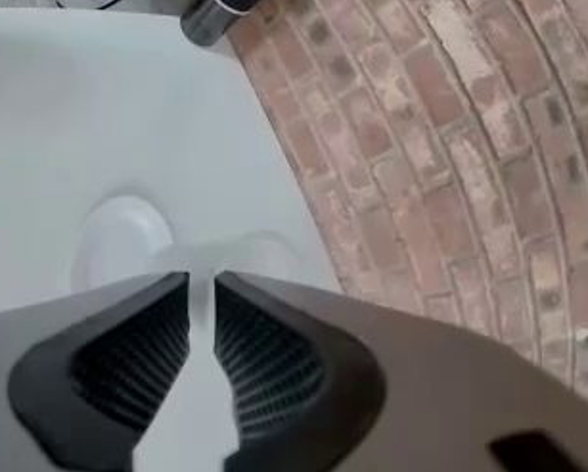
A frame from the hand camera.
The distance between the camera and pixel 200,200 comes out to 38 cm.
The distance between the camera and pixel 175,121 comes out to 36 cm.
Of pixel 292,6 and pixel 85,10, the one with the larger depth is pixel 292,6.
Relative to the camera, pixel 177,22 sits at a depth of 39 cm.
Pixel 234,188 lies at roughly 44 cm from the camera.
The picture puts pixel 407,48 at a depth of 36 cm.
The distance from pixel 292,6 to pixel 177,22 is 21 cm.
